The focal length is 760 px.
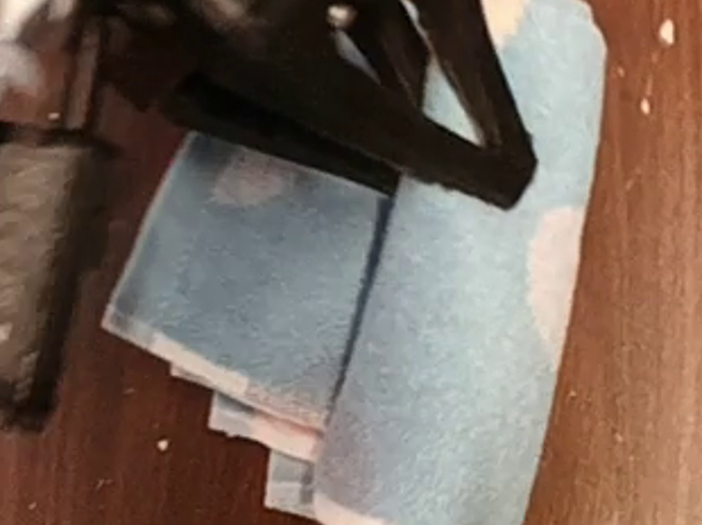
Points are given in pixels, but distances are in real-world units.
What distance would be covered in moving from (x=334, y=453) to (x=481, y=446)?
35mm

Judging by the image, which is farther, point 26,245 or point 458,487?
point 458,487

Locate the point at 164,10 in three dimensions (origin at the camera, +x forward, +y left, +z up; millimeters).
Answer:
(129, 34, 45)

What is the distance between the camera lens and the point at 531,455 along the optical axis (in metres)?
0.172

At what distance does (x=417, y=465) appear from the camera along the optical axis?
16.2cm

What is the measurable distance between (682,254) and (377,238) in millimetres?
82

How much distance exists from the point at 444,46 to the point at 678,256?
3.43 inches

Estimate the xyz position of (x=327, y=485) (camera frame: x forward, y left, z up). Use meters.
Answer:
(0.173, 0.006, -0.052)

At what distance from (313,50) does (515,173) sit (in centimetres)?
6.1

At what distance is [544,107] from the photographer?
183 mm

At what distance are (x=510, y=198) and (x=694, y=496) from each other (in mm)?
93

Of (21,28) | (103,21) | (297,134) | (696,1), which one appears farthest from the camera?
(696,1)

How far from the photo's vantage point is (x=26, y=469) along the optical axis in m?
0.239

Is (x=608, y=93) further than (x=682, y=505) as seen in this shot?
Yes

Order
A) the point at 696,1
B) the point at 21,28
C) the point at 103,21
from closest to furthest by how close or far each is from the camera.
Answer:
the point at 21,28 → the point at 103,21 → the point at 696,1

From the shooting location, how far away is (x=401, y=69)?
7.12 inches

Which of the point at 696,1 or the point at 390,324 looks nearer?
the point at 390,324

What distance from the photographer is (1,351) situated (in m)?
0.112

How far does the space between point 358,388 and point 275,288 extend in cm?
4.5

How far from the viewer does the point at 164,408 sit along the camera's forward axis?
22.7 cm

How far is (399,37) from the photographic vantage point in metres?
0.180

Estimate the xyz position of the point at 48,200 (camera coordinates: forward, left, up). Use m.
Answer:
(0.115, 0.048, 0.009)

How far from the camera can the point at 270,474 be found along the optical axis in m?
0.213
